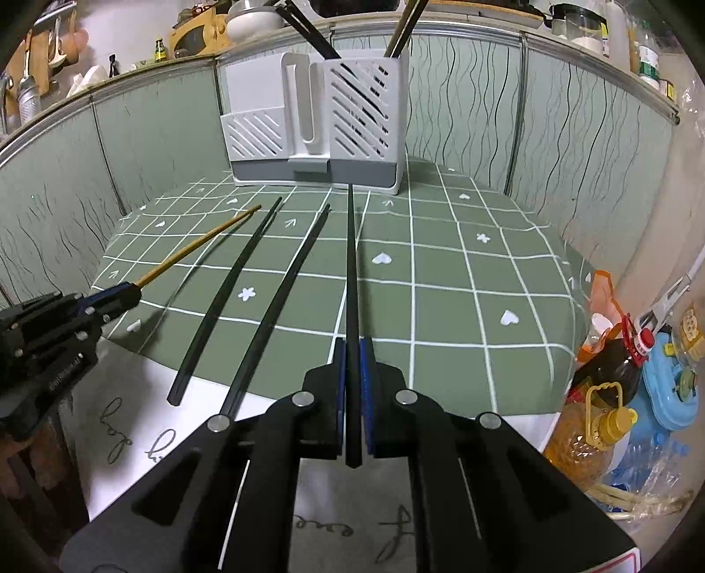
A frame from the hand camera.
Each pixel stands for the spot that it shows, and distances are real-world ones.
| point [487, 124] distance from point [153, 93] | 891 mm |
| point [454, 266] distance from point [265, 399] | 171 mm |
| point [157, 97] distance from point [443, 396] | 932 mm |
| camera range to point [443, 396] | 132 mm |
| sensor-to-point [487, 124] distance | 463 mm |
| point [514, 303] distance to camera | 177 mm |
